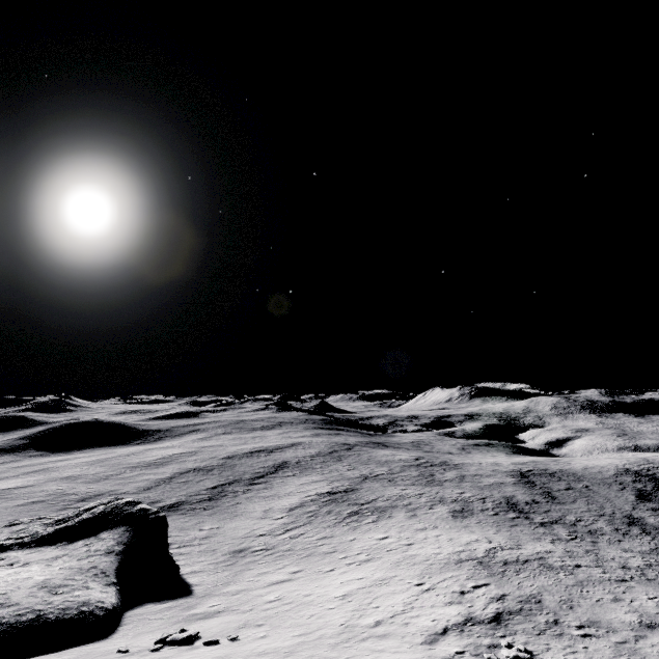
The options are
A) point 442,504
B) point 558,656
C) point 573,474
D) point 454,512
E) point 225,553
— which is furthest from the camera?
point 573,474

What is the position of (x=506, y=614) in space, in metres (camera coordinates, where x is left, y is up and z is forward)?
(-9.12, -14.85, 16.92)

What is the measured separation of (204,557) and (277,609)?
16.6 meters

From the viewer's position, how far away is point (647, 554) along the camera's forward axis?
28.2 m

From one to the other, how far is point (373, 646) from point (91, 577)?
19873 mm

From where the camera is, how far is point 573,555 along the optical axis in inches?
1025

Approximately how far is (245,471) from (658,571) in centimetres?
5799

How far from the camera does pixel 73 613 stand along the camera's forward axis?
58.3ft

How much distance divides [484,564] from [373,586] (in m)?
8.69

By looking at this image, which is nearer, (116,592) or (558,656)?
(558,656)

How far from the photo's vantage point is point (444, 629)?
15524mm

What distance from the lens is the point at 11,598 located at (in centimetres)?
1834

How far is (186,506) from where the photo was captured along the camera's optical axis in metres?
47.5

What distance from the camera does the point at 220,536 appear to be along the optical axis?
3727cm

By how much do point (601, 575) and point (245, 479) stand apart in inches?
2002

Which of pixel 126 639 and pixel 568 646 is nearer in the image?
pixel 568 646

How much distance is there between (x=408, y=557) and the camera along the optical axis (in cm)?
2571

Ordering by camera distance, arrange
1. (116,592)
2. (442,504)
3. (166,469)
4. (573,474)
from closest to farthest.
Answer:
1. (116,592)
2. (442,504)
3. (573,474)
4. (166,469)

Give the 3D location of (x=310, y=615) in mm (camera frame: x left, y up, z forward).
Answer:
(1005, -15554, 17648)

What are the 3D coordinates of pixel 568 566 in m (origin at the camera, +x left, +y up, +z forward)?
(-17.09, -17.18, 23.61)

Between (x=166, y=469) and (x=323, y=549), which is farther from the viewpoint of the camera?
(x=166, y=469)

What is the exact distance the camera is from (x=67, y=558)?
2515 centimetres

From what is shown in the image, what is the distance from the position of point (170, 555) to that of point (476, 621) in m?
29.6
